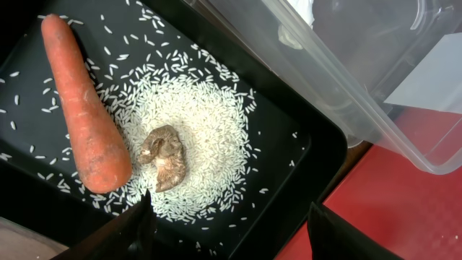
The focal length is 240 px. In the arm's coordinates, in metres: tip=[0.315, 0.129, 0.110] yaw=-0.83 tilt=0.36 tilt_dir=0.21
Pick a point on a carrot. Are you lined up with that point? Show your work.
Carrot: at (102, 155)
Where the gripper would land: (205, 150)
Offset right in the picture ~ -0.074 m
Offset up in the picture ~ 0.007 m (measured parallel to the ground, though from here the point appears below the landing spot)
Picture right, in the arm's axes = (cos(yaw), sin(yaw)) = (cos(-0.83), sin(-0.83)) = (0.675, -0.738)
Picture up, in the arm's axes = (-sin(yaw), cos(yaw)) = (0.738, 0.675)
Move = offset right * picture right + offset up * picture up = -0.074 * (0.675, -0.738) + 0.007 * (0.738, 0.675) = (-0.045, 0.059) m
New position = tip + move = (0.315, 0.129) + (-0.045, 0.059) = (0.270, 0.188) m
Length of the move = sqrt((-0.045)**2 + 0.059**2) = 0.074 m
Lined up (within 0.02 m)? 0.074 >= 0.02, so no
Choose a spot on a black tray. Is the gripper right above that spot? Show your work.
Black tray: at (52, 212)
Where the gripper would land: (205, 150)
Offset right in the picture ~ -0.116 m
Offset up in the picture ~ -0.040 m
Picture right, in the arm's axes = (cos(yaw), sin(yaw)) = (cos(-0.83), sin(-0.83)) = (0.675, -0.738)
Picture up, in the arm's axes = (-sin(yaw), cos(yaw)) = (0.738, 0.675)
Move = offset right * picture right + offset up * picture up = -0.116 * (0.675, -0.738) + (-0.040) * (0.738, 0.675) = (-0.108, 0.059) m
New position = tip + move = (0.315, 0.129) + (-0.108, 0.059) = (0.207, 0.188) m
Length of the move = sqrt((-0.108)**2 + 0.059**2) = 0.123 m
Lined up (within 0.02 m)? 0.123 >= 0.02, so no
